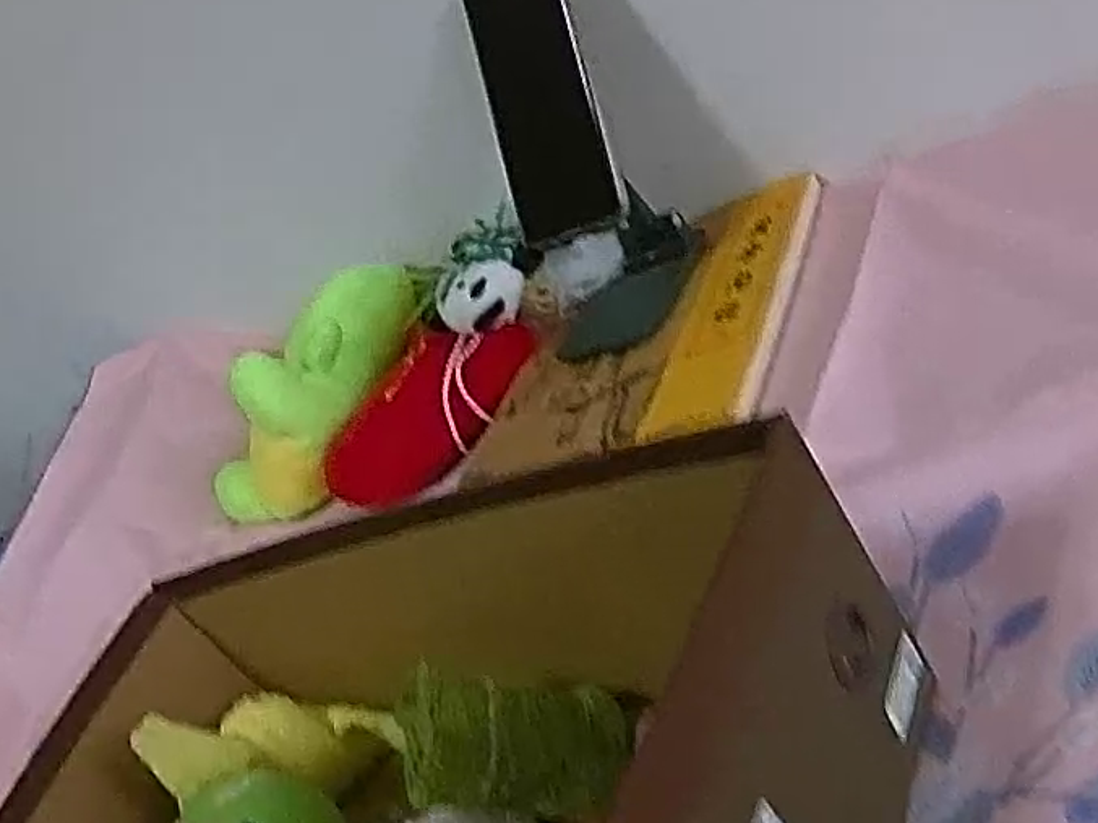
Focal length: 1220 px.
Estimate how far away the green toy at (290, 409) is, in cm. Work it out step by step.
Physical span ≈ 18.7 cm
Edges: (235, 521), (362, 267)
Apparent span = √((362 − 235)² + (521 − 267)²) = 284 px
Distance = focal length × physical span / apparent span = 1220 × 18.7 / 284 = 80.3 cm
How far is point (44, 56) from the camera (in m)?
0.775
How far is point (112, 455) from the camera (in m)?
0.881
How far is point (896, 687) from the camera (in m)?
0.340
